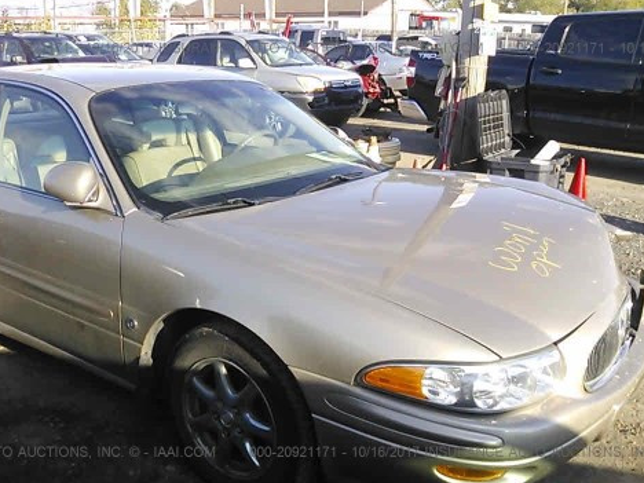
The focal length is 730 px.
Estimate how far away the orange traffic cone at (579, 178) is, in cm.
606.1
